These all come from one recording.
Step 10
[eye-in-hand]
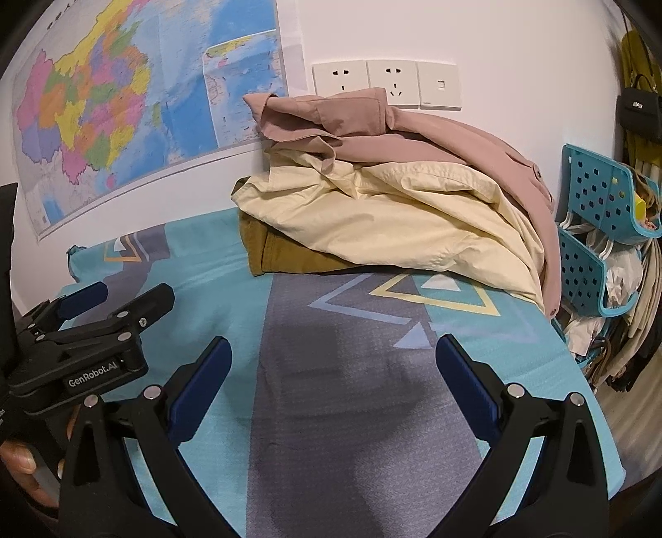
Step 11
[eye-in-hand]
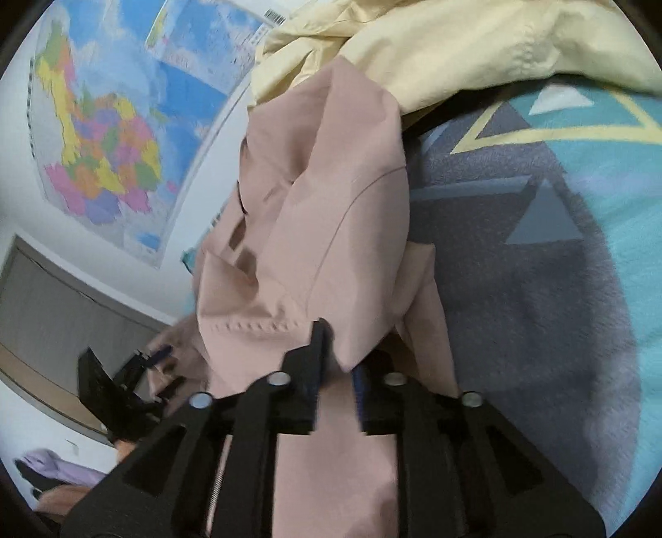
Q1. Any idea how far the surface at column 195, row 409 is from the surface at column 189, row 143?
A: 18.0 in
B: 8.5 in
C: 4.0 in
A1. A

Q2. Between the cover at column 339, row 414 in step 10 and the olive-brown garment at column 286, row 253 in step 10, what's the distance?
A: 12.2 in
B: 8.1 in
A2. B

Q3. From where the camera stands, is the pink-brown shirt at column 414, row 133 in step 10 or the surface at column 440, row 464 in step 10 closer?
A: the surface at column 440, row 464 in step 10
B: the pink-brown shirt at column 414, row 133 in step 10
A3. A

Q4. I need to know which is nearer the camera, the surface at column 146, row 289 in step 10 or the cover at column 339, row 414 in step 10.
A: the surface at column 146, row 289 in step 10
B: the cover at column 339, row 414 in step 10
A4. B

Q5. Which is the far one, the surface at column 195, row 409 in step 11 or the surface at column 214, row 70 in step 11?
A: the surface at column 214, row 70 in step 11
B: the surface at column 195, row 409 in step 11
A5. A

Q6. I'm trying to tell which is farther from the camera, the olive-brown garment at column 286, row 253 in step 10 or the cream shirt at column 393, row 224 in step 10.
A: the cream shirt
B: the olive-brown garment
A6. B

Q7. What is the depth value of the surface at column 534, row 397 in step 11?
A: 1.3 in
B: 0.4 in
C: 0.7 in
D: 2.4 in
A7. D

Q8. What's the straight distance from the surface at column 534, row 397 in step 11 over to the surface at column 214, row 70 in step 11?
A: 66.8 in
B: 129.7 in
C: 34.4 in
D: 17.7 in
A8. D

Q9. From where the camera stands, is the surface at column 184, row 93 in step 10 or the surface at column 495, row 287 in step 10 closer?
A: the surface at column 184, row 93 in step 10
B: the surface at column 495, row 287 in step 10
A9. B

